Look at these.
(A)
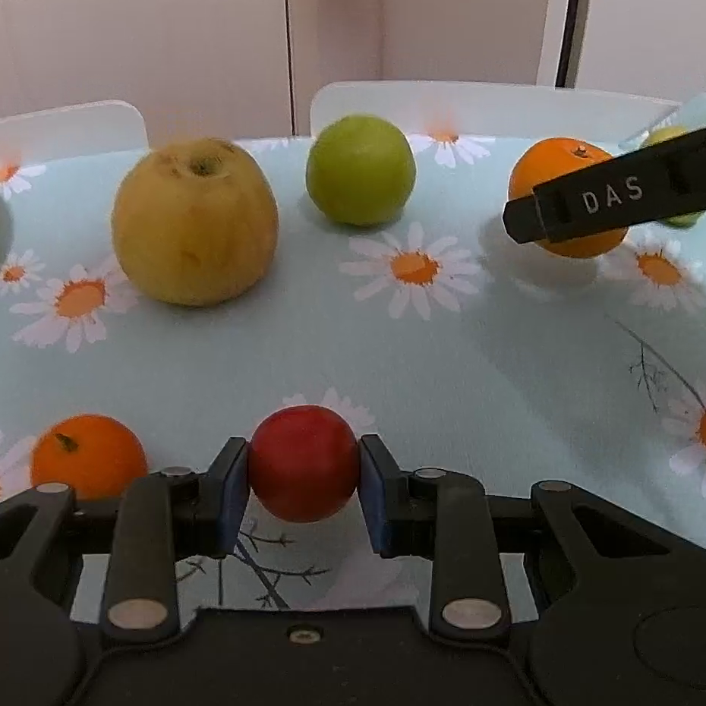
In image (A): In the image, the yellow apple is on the left.
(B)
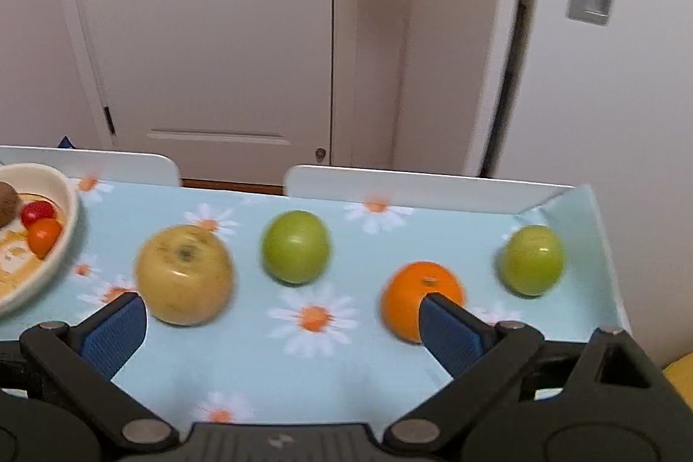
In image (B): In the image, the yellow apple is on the left.
